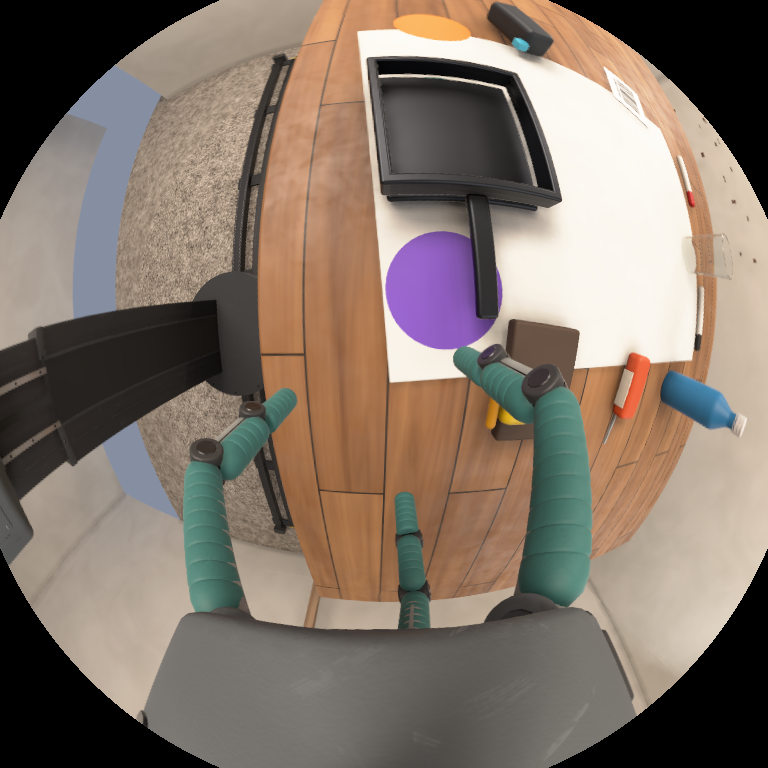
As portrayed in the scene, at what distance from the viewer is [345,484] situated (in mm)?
279

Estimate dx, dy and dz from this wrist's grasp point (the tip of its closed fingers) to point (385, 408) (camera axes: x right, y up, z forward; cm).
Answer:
(0.1, 0.5, 8.3)

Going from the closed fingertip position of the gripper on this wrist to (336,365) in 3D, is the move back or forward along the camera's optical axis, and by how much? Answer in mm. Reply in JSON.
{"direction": "forward", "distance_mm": 70}

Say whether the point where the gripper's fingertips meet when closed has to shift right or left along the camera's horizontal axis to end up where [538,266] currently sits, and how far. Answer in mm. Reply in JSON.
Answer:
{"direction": "right", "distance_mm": 152}

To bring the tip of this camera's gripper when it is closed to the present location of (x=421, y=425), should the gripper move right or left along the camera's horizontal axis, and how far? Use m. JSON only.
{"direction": "right", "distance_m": 0.038}

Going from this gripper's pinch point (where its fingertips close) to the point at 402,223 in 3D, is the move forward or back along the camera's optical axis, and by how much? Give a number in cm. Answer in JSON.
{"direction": "forward", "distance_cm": 2.5}

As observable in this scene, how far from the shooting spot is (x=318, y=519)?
0.989 ft

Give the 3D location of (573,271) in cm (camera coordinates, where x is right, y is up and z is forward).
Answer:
(20.1, 12.0, 19.5)

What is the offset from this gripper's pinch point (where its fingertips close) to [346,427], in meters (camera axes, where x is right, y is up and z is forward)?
(-0.039, -0.016, 0.090)

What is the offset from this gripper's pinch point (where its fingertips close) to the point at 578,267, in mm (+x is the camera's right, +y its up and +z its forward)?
(209, 154, 29)

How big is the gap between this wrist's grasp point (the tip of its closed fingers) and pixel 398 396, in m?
0.08

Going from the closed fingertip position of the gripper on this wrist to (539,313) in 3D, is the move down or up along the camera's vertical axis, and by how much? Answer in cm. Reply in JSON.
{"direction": "up", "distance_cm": 9.9}

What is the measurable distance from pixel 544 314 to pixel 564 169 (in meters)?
0.18

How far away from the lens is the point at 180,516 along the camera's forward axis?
1.43m

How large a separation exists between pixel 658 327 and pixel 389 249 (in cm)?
40.5

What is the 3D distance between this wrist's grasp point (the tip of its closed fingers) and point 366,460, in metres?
0.12

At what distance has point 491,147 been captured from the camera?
0.15 metres

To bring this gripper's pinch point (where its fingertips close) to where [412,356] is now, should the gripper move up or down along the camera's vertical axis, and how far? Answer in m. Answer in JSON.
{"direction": "up", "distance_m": 0.054}

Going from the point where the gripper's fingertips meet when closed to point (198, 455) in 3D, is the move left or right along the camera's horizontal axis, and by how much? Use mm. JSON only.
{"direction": "left", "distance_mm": 70}

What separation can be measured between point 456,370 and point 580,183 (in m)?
0.28
